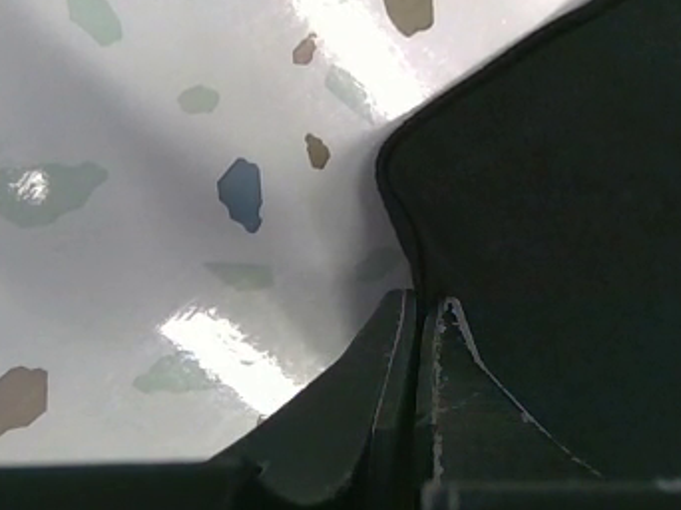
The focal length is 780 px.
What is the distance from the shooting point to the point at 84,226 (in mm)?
161

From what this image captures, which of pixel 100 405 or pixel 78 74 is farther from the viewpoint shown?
pixel 100 405

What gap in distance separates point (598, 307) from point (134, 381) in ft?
0.379

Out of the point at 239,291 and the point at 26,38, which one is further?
the point at 239,291

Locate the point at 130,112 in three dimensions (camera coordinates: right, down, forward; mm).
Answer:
(-40, -28, 155)

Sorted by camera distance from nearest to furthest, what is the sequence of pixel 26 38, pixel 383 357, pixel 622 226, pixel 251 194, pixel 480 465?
pixel 480 465
pixel 383 357
pixel 26 38
pixel 251 194
pixel 622 226

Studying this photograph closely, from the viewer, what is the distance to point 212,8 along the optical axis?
0.499ft

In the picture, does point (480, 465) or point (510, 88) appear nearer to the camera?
point (480, 465)

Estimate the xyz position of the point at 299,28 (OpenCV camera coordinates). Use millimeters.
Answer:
(-8, -46, 157)

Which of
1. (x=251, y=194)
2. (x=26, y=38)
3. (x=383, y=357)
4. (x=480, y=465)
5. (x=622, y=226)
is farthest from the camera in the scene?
(x=622, y=226)

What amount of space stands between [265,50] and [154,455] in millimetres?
91

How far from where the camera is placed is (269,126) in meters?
0.163

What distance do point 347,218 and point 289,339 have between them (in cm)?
3.1

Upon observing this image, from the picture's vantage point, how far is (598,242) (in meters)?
0.195

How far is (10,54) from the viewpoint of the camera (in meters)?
0.147

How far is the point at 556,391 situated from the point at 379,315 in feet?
0.322

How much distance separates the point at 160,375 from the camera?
17.6cm

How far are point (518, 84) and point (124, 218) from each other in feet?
0.294

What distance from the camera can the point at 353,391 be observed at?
0.098m

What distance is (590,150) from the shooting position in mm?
184

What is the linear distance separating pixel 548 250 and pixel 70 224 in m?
0.109

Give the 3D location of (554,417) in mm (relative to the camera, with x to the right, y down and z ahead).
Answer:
(59, 45, 212)

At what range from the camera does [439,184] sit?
17.8 centimetres
